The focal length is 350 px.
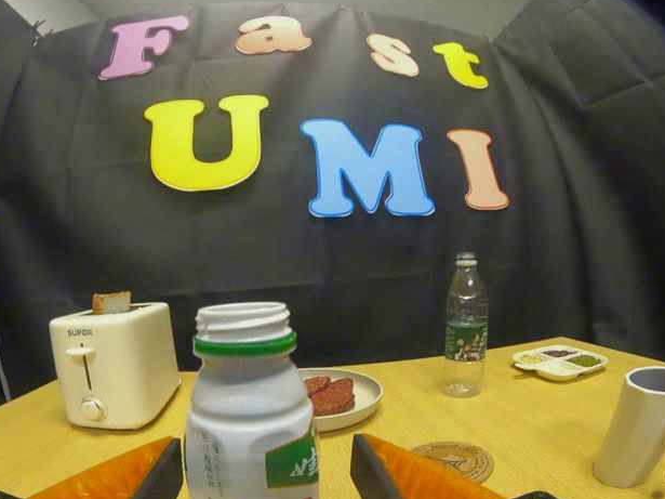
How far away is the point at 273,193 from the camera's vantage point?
0.865 metres

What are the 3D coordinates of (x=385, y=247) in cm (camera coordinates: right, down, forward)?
(13.8, -0.9, 91.9)

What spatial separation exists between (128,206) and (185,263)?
8.87 inches

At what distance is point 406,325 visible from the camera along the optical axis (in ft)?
2.958

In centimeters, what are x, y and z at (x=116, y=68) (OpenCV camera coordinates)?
(-60.8, -67.9, 80.3)

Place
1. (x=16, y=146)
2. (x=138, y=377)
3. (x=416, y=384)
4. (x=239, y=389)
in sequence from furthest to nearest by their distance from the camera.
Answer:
(x=16, y=146), (x=416, y=384), (x=138, y=377), (x=239, y=389)

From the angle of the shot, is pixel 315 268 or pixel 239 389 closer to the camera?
pixel 239 389

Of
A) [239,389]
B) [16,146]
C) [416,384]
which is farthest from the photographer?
[16,146]

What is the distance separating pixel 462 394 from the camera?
46.4cm

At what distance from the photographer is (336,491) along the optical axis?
9.45 inches

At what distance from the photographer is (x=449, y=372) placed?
48.3 centimetres

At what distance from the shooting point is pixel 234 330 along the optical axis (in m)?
0.111

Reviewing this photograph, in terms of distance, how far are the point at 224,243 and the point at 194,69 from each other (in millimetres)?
627

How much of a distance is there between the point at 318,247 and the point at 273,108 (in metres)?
0.461

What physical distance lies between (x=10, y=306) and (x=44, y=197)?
13.35 inches

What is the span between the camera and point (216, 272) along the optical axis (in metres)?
0.796

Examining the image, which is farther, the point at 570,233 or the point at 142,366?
the point at 570,233

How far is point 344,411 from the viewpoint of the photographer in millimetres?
394

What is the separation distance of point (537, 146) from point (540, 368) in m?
0.944

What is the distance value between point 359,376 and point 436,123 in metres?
0.915

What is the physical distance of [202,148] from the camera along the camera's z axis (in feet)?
2.756

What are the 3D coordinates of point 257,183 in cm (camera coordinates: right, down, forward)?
(-17.9, -19.2, 85.9)

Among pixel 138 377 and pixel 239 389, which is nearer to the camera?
pixel 239 389
